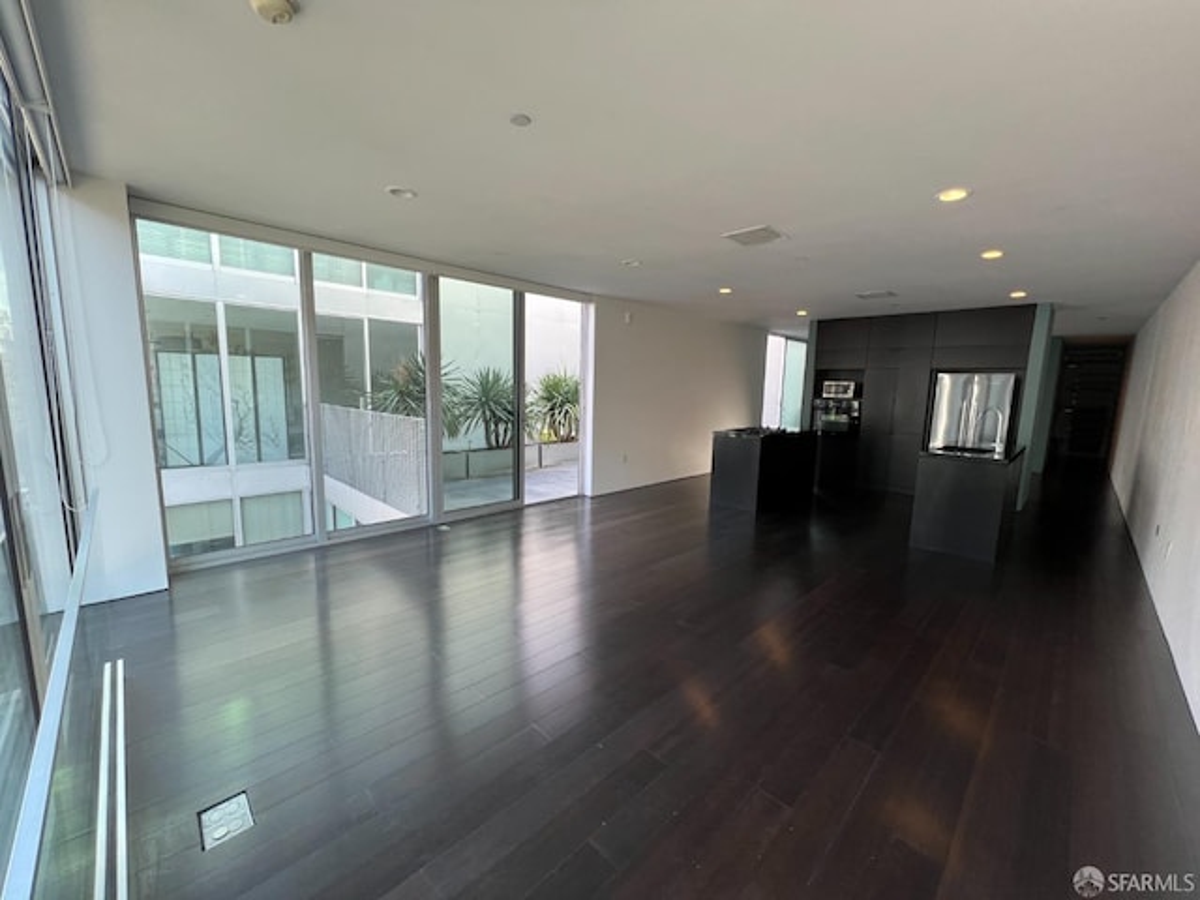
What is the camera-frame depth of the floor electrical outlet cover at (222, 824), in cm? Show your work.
Edges: (199, 833), (251, 807)
Real size across the line of sight ≈ 19.9 cm
Size in the image = √((251 - 199)² + (833 - 807)²) = 58 px
Focal length ≈ 520 px
Depth = focal length × real size / size in the image = 520 × 19.9 / 58 = 178.4 cm
